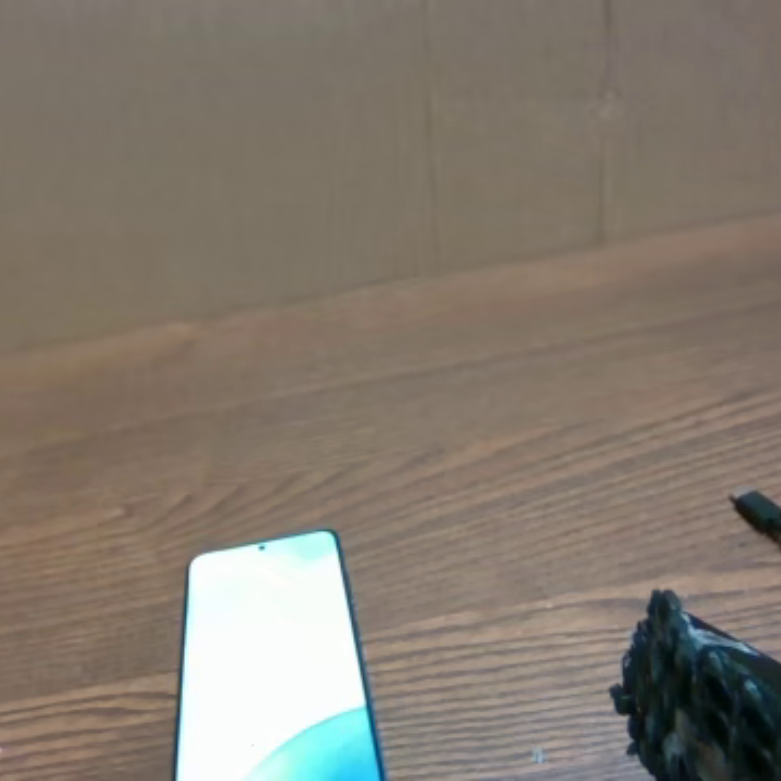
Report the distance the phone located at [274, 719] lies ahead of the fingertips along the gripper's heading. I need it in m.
0.111 m
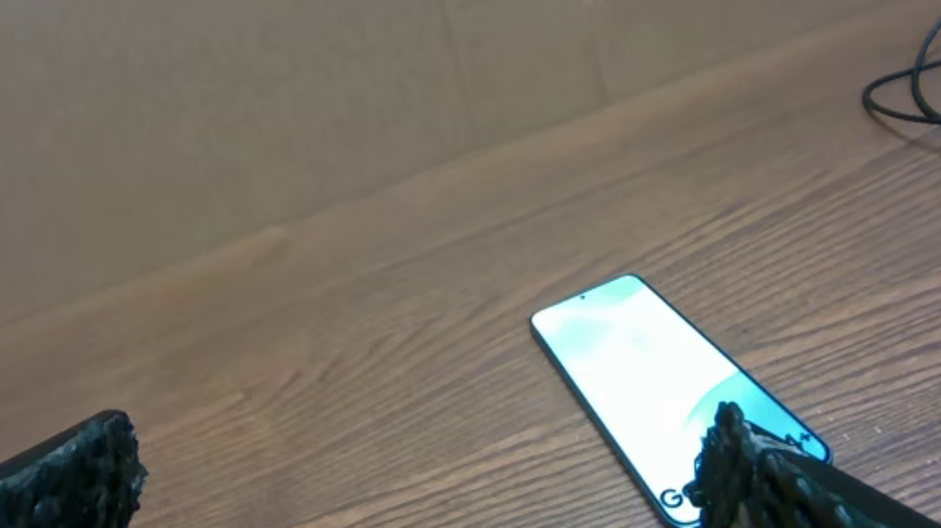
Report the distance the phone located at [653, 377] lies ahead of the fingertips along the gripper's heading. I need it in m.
0.168 m
